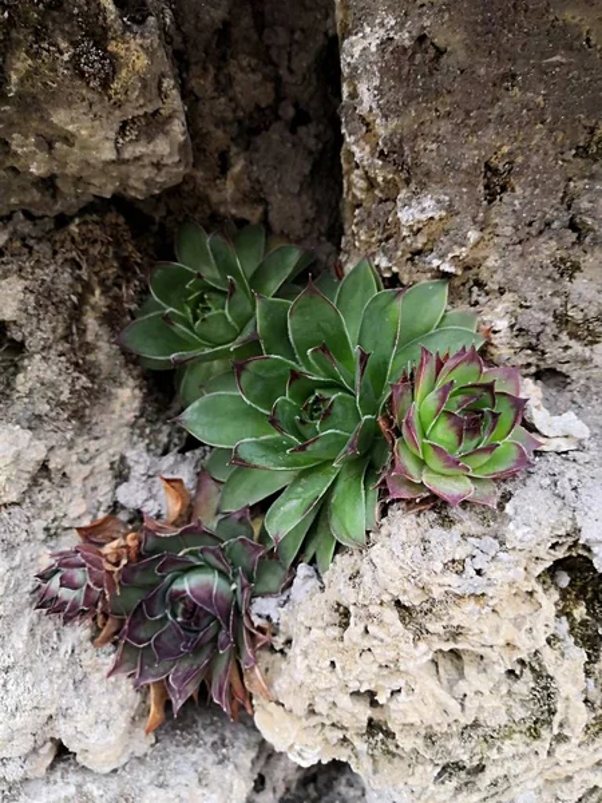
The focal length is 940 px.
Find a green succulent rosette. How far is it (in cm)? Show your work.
Pixel: (320, 407)
Opposite edges: (266, 536), (387, 292)
Size in the image = sqrt((387 - 266)^2 + (536 - 292)^2) = 272 px
Physical size ≈ 9.5 cm
Distance = focal length * physical size / size in the image = 940 * 9.5 / 272 = 32.8 cm
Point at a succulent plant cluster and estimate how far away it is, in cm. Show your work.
Pixel: (282, 449)
Opposite edges: (114, 669), (423, 284)
Size in the image = sqrt((423 - 114)^2 + (669 - 284)^2) = 494 px
Physical size ≈ 17.6 cm
Distance = focal length * physical size / size in the image = 940 * 17.6 / 494 = 33.5 cm
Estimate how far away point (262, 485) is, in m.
0.338
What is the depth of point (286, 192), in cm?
37.8
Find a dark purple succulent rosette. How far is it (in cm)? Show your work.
Pixel: (194, 610)
Opposite edges: (175, 712), (221, 519)
Size in the image = sqrt((221 - 175)^2 + (712 - 519)^2) = 198 px
Physical size ≈ 7.1 cm
Distance = focal length * physical size / size in the image = 940 * 7.1 / 198 = 33.7 cm
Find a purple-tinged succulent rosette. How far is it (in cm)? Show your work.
Pixel: (456, 430)
Opposite edges: (432, 494), (482, 360)
Size in the image = sqrt((482 - 432)^2 + (494 - 360)^2) = 143 px
Physical size ≈ 4.6 cm
Distance = focal length * physical size / size in the image = 940 * 4.6 / 143 = 30.2 cm
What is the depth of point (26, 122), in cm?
30.9
